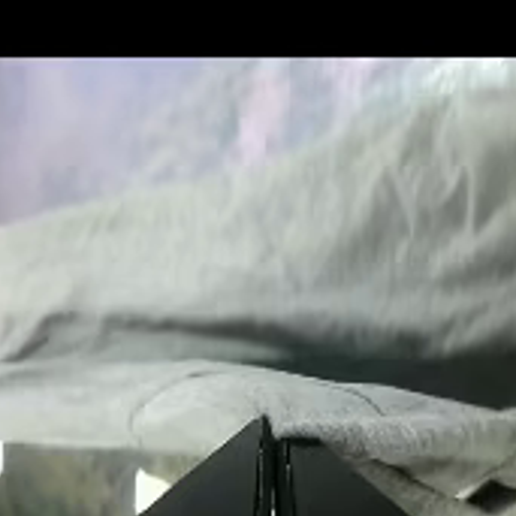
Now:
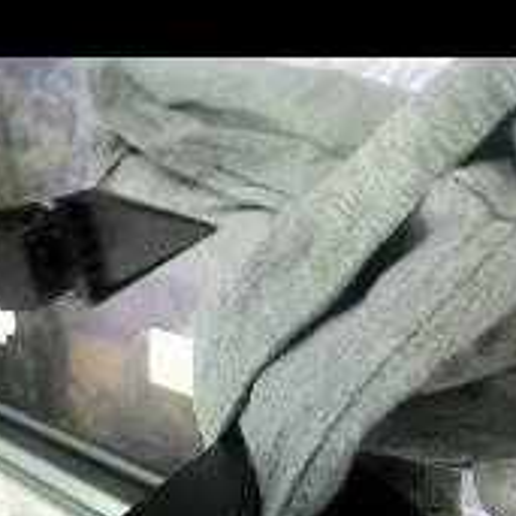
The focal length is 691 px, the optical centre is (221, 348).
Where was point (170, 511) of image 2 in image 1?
on the gripper
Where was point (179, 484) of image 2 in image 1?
on the gripper
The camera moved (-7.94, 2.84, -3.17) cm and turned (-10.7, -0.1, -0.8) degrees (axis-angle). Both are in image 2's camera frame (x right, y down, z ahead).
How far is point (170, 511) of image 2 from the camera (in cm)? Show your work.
Match in image 1: it moves with the camera, so can't triangulate
Depth by eye ≈ 11.9 cm
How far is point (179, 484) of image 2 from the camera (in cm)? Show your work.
Match in image 1: it moves with the camera, so can't triangulate
Depth by eye ≈ 13.1 cm
